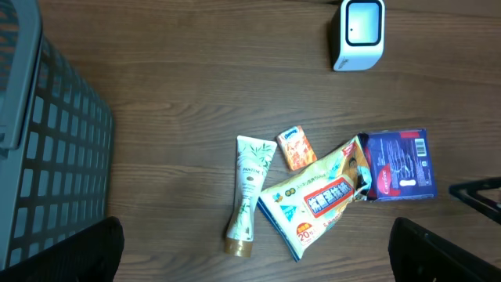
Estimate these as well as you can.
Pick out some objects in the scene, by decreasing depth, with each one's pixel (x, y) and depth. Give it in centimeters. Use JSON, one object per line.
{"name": "white electronic device", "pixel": [357, 31], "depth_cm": 48.4}
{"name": "small orange box", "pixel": [293, 142], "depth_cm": 48.3}
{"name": "white green tube", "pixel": [254, 157], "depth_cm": 47.3}
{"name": "purple box", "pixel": [400, 162], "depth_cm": 46.2}
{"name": "wet wipes pack", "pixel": [301, 207], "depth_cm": 45.1}
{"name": "blue plastic basket", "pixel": [56, 133], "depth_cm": 27.7}

